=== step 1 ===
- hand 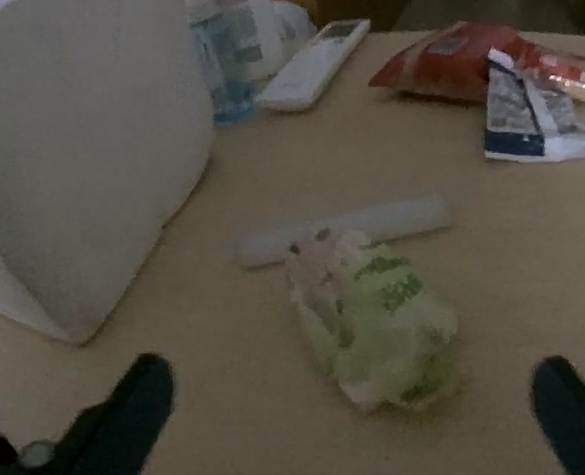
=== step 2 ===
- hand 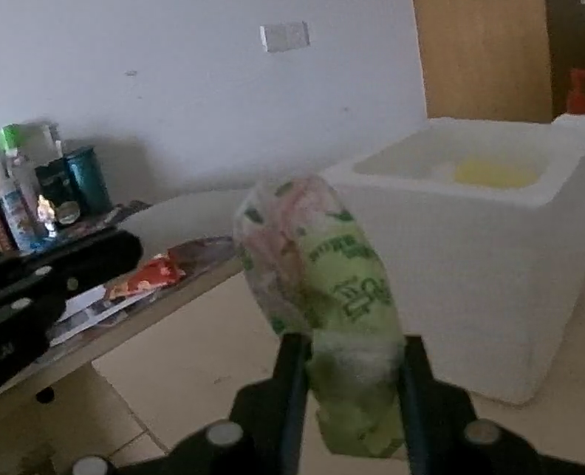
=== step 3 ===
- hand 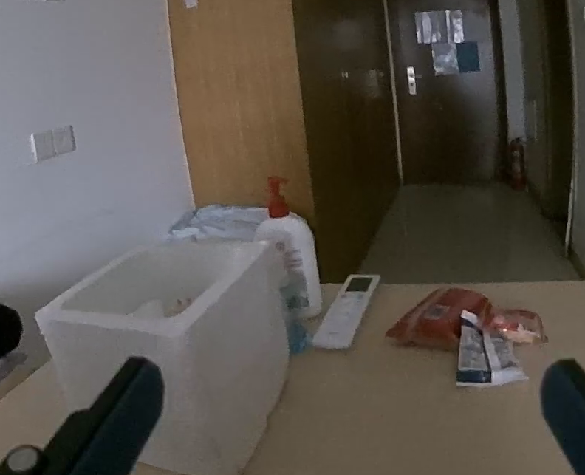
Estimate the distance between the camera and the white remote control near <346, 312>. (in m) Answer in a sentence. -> That's 0.582 m.
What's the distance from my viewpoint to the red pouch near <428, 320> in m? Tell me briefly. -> 0.493 m or so.
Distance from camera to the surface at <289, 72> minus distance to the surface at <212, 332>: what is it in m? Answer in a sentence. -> The surface at <289, 72> sits 1.384 m further back.
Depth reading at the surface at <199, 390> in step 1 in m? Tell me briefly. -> Maybe 0.181 m.
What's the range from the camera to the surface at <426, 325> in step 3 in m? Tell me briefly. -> Estimated at 0.492 m.
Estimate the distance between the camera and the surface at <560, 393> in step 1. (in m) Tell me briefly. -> 0.082 m, roughly.
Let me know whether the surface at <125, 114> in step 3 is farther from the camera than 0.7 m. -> Yes
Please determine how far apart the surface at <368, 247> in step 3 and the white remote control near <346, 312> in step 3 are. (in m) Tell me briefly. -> approx 2.251 m
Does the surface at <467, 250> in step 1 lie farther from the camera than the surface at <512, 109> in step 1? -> No
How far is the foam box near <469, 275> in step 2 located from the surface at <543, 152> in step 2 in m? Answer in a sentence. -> It's about 0.161 m.
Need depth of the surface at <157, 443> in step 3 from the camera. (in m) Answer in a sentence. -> It's 0.352 m away.
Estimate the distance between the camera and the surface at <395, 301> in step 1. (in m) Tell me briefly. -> Somewhere near 0.158 m.
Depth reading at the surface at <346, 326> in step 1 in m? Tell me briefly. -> About 0.166 m from the camera.
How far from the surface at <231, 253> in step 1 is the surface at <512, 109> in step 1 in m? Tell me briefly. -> Looks like 0.193 m.
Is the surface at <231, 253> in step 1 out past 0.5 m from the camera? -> No
